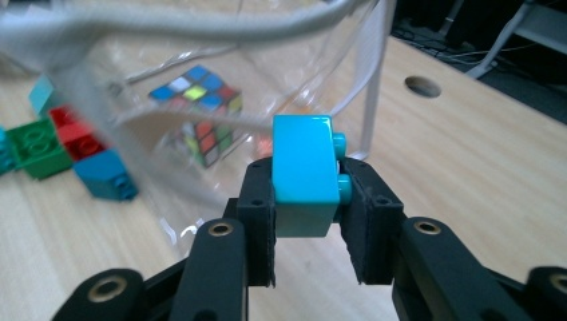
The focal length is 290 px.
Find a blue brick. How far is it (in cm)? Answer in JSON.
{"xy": [100, 171], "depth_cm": 21.7}
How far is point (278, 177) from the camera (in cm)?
8.9
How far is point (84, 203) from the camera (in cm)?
23.3
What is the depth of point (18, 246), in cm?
20.7
